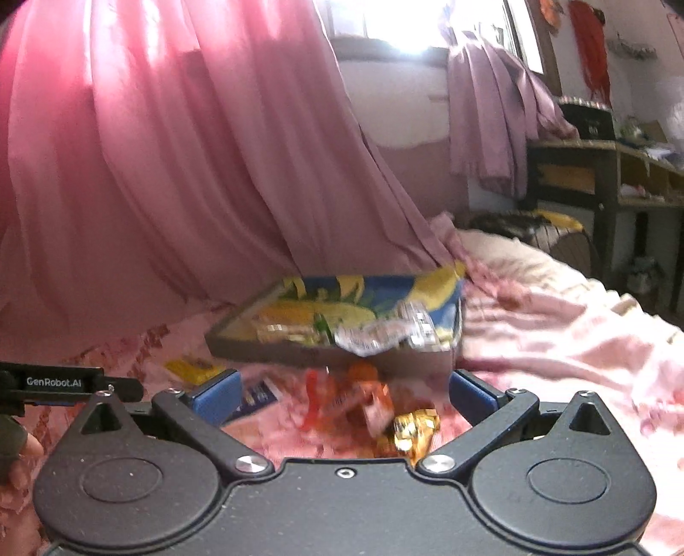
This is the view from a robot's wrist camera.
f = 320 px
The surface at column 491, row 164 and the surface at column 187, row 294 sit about 81.8 centimeters from each other.
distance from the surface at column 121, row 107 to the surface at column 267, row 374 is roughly 58.7 centimeters
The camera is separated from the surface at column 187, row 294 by 64.7 centimeters.
